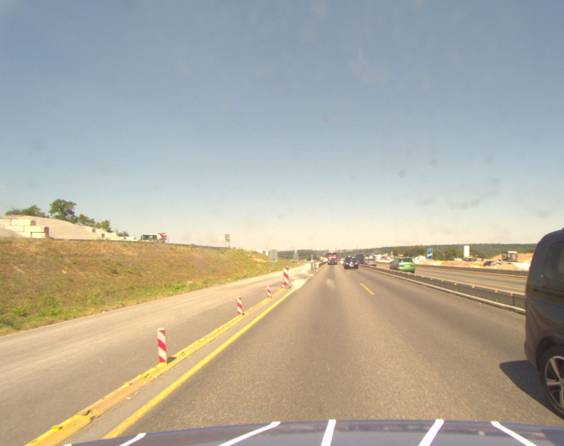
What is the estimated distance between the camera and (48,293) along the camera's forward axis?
14659 millimetres

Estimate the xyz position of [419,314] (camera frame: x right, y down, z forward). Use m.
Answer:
(3.98, 2.60, 8.41)

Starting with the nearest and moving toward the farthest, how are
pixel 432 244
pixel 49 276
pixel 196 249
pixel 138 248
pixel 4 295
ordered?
pixel 4 295, pixel 49 276, pixel 138 248, pixel 196 249, pixel 432 244

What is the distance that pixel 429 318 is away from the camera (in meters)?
7.64

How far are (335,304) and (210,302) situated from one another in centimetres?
547

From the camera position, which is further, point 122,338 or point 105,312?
point 105,312

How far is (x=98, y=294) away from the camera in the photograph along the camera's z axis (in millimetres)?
16434

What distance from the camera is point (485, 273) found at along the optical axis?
72.1 feet

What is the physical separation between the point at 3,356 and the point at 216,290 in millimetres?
12280

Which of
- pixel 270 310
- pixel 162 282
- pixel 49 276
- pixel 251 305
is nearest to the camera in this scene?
pixel 270 310

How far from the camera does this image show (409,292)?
44.7 ft

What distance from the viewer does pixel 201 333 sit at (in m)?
7.62

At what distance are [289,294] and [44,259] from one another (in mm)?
12353

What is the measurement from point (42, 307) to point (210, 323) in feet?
27.6

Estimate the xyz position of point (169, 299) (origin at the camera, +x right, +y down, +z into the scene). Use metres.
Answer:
(-5.34, 3.81, 16.29)

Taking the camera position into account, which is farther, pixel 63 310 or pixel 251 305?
pixel 63 310

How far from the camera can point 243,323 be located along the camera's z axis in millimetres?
8472

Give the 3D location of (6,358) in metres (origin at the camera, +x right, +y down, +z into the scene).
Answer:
(-5.13, 2.62, 6.68)

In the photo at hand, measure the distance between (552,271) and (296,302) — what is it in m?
9.91

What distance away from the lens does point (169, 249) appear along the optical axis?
32100 millimetres

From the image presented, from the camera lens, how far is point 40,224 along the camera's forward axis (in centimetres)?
3774

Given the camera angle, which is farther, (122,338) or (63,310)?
(63,310)

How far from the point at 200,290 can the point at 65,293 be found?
266 inches
